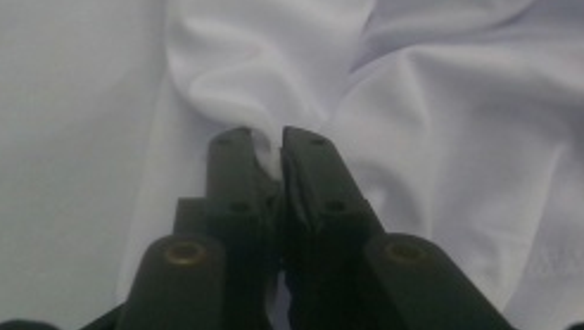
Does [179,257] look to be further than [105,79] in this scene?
No

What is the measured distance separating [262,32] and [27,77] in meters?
0.06

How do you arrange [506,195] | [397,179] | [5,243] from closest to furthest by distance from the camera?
1. [5,243]
2. [397,179]
3. [506,195]

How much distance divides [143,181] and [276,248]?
2.11 inches

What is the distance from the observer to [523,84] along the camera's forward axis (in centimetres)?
16.5

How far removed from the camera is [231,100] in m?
0.12

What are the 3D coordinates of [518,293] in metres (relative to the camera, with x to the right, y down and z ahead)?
(0.062, 0.036, 0.156)

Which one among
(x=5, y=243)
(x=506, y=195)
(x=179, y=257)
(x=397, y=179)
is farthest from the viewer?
(x=506, y=195)

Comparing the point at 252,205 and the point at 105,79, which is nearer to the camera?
the point at 252,205

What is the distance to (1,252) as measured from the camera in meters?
0.11

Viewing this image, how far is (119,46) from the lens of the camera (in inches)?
5.40

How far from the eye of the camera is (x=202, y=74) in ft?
0.39

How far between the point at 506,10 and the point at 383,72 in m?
0.06

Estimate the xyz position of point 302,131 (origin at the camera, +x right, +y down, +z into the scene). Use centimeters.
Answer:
(0.2, -0.7, 10.5)

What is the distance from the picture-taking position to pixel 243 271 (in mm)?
78

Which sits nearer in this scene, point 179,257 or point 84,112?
point 179,257

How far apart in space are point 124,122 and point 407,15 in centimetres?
8.9

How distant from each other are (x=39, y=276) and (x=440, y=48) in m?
0.13

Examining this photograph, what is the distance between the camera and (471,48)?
161mm

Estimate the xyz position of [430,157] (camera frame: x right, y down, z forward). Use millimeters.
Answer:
(36, -2, 145)

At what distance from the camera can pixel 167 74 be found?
0.440ft

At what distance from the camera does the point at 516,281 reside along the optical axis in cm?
15.6
